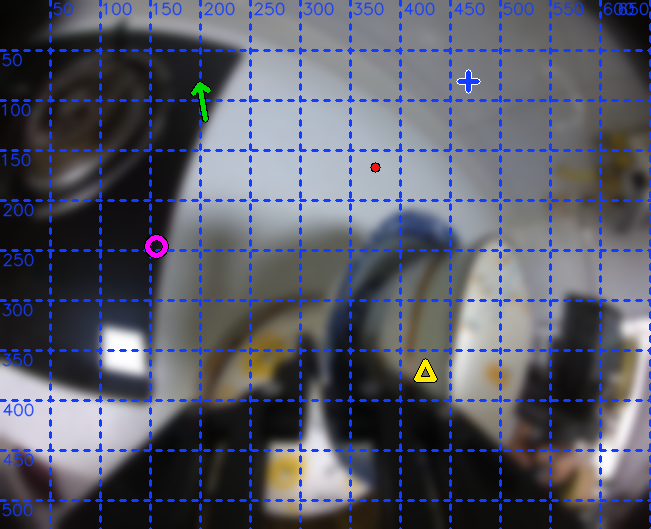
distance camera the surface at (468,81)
0.276 metres
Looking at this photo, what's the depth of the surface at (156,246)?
0.161 metres
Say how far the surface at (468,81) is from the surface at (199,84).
0.411 metres
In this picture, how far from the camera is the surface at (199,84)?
0.183 metres
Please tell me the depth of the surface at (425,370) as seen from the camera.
0.093 metres
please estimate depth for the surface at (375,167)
0.323 metres
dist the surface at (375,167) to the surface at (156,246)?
0.289 metres
